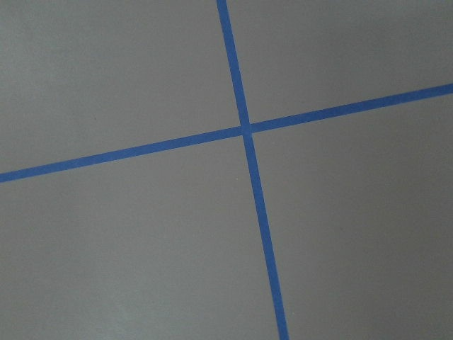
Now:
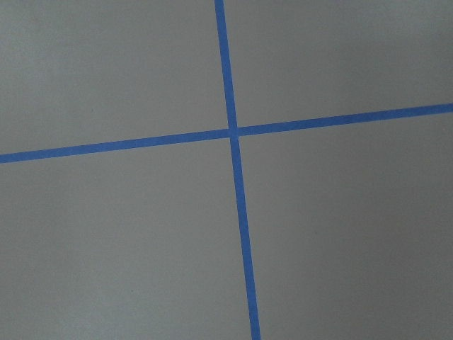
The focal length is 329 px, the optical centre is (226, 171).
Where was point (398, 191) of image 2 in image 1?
[425, 177]
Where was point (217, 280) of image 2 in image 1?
[241, 285]
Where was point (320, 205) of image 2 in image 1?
[344, 198]
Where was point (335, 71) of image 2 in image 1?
[349, 54]
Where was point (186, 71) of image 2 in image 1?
[190, 68]
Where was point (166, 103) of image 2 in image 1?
[172, 104]
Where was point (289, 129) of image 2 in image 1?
[305, 121]
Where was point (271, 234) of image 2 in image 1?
[294, 233]
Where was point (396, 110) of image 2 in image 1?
[417, 91]
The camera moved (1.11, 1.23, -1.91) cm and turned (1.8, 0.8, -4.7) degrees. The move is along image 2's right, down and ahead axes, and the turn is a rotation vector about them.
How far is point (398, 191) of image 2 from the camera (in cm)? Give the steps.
In image 1: (425, 177)
Lens distortion: small
Corrected for the turn = (425, 177) rotated by (-1.8, -0.8, 4.7) degrees = (418, 203)
Disparity in x = 418 − 398 = 20 px
Pixels from centre = 418 − 226 = 192 px
Depth = (focal length × move right − pixels from centre × move ahead) / disparity = (329 × 1.11 − 192 × (-1.91)) / 20 = (365.19 − (-366.72)) / 20 = 731.91 / 20 = 36.6 cm
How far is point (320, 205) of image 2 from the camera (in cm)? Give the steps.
In image 1: (344, 198)
Lens distortion: small
Corrected for the turn = (344, 198) rotated by (-1.8, -0.8, 4.7) degrees = (336, 218)
Disparity in x = 336 − 320 = 16 px
Pixels from centre = 336 − 226 = 110 px
Depth = (focal length × move right − pixels from centre × move ahead) / disparity = (329 × 1.11 − 110 × (-1.91)) / 16 = (365.19 − (-210.1)) / 16 = 575.29 / 16 = 36.0 cm
